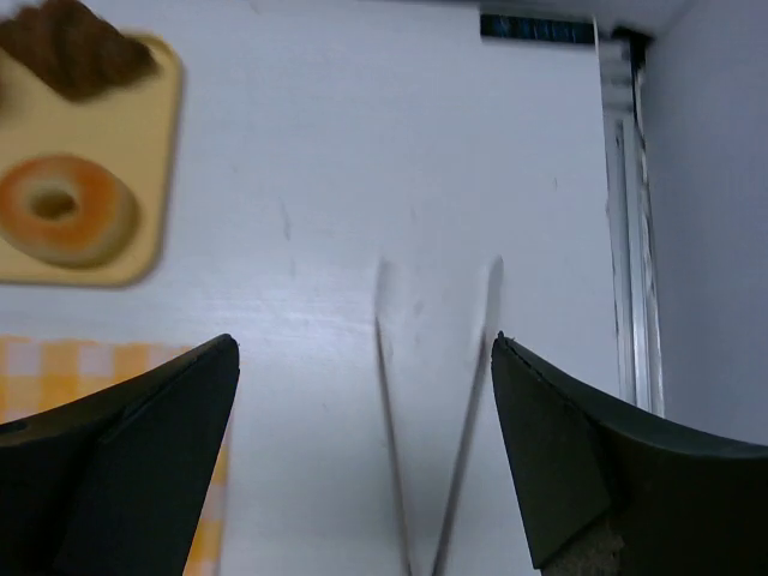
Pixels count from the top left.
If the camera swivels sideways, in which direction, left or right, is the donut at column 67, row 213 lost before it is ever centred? right
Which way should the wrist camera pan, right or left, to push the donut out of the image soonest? right
